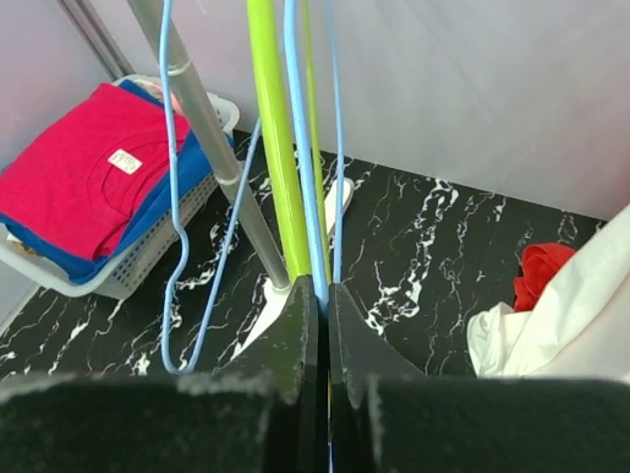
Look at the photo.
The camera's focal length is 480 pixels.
Figure out the depth difference between the point at 215,311 and the closer point at 486,425
[A] 62 cm
[B] 95 cm
[C] 41 cm
A
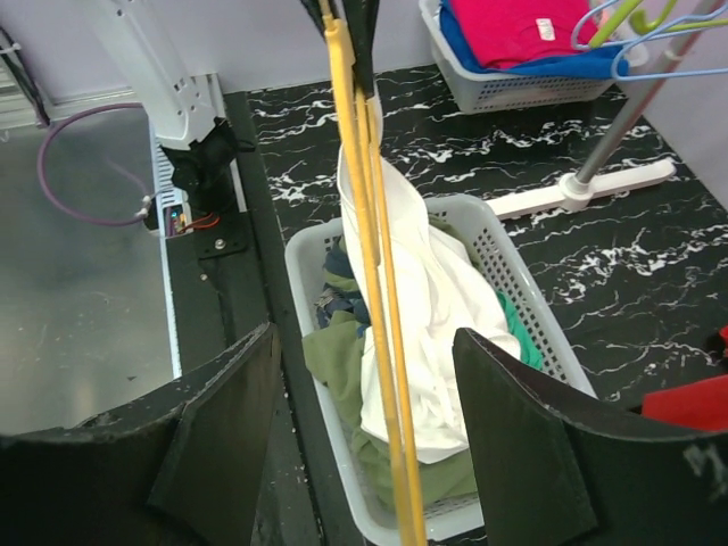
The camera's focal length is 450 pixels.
Figure out the depth difference between the point at 501,236 and the closer point at 357,414
[A] 27 cm
[B] 14 cm
B
